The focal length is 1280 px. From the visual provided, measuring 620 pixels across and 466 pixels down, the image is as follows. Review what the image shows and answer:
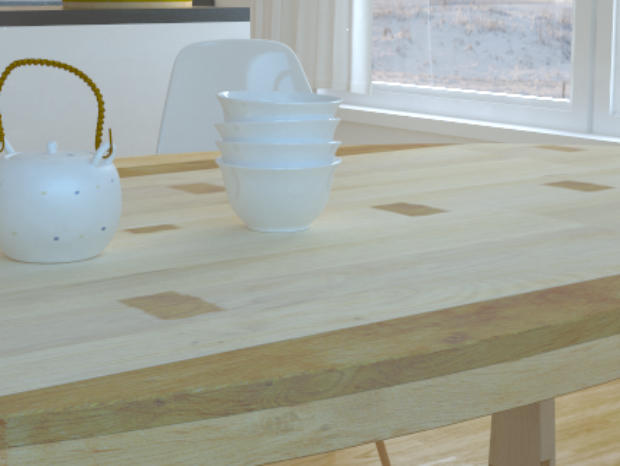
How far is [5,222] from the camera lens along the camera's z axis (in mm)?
1314

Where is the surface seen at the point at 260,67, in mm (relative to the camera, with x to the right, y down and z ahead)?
(-106, -355, 2729)

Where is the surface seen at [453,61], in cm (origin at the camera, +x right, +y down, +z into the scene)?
(52, -62, 460)

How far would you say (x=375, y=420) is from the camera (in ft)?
3.32

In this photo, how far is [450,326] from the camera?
1.10 meters

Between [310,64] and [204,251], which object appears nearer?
[204,251]

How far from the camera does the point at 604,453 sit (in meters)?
2.84

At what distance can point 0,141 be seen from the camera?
54.1 inches

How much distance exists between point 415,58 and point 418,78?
77 mm

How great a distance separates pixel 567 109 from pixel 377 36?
1.01 metres

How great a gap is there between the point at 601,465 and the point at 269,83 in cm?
108

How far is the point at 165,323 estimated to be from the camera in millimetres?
1105

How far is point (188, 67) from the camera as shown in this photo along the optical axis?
2678mm

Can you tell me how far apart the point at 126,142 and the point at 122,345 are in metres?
2.47

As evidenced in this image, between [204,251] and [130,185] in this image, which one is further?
[130,185]

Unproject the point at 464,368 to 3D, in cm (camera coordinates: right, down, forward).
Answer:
(13, 11, 105)

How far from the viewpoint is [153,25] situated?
3.45 metres

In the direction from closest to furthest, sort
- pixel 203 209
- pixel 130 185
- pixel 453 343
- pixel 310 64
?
pixel 453 343
pixel 203 209
pixel 130 185
pixel 310 64

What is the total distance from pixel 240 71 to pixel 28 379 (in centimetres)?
183

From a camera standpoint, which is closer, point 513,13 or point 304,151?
point 304,151

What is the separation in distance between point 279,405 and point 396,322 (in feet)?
0.61

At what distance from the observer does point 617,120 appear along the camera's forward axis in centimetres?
399

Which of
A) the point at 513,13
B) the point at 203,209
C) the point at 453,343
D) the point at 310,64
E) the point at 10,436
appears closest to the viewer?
the point at 10,436
